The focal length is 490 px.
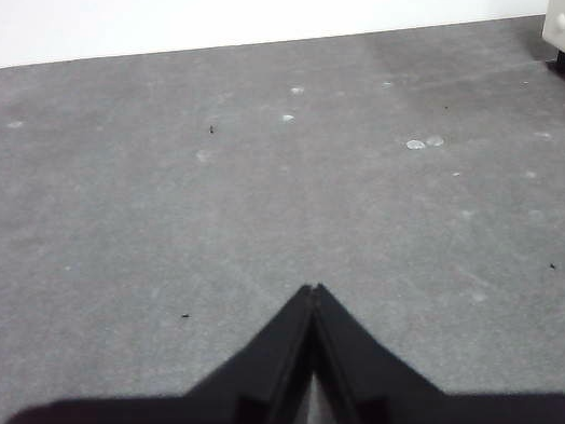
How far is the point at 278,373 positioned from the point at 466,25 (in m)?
0.726

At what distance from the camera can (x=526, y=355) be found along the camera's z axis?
0.239 m

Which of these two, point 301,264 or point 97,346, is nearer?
point 97,346

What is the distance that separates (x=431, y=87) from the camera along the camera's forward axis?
521 mm

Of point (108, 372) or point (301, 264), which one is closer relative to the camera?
point (108, 372)

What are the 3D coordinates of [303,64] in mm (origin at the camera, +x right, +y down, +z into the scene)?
(27, -188, 617)

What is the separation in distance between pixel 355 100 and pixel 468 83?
0.128 m

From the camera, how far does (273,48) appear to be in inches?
26.66

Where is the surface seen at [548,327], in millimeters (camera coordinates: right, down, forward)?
(139, 61, 251)

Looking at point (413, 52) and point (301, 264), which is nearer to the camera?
point (301, 264)

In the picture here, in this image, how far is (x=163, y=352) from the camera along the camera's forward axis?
26.4 centimetres

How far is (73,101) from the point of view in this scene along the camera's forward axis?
1.866ft

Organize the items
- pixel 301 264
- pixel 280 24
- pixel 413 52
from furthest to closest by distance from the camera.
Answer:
pixel 280 24 > pixel 413 52 > pixel 301 264

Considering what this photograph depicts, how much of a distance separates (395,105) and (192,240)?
0.873 ft

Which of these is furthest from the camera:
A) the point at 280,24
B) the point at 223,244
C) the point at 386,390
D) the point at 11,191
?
the point at 280,24

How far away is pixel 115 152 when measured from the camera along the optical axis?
0.457 meters

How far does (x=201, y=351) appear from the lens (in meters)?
0.263

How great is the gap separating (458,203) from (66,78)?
1.717 feet

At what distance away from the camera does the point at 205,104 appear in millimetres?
535

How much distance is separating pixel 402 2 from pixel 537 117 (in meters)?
0.327

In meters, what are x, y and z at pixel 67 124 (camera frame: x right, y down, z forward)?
(-0.220, -0.090, 0.517)

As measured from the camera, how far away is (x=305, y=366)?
107 mm

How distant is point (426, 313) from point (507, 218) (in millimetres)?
109
